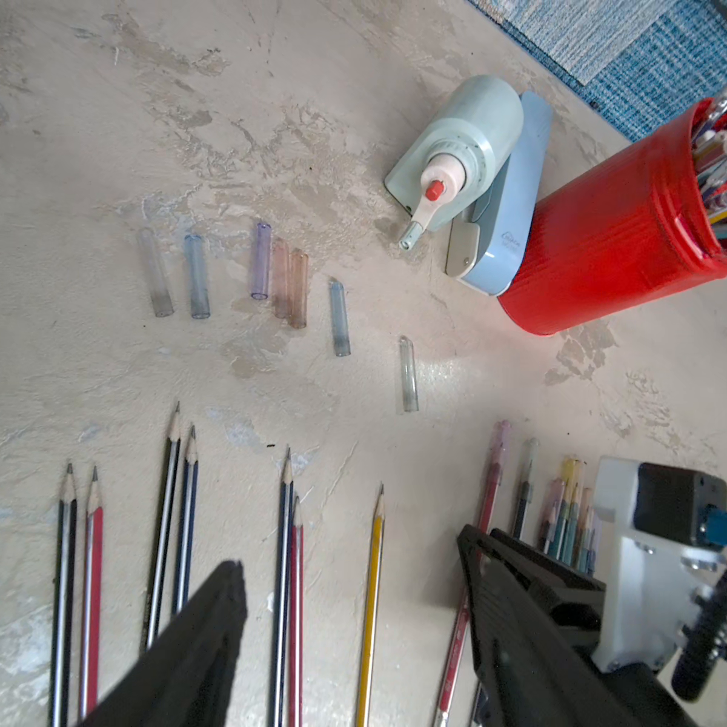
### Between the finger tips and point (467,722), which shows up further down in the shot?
Point (467,722).

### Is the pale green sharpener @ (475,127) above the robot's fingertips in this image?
Yes.

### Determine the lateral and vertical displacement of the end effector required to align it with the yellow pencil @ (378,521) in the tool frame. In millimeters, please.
Right 8 millimetres, then down 113 millimetres.

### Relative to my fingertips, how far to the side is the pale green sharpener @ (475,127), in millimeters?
Right 68 millimetres.

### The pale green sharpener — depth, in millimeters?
250 millimetres.

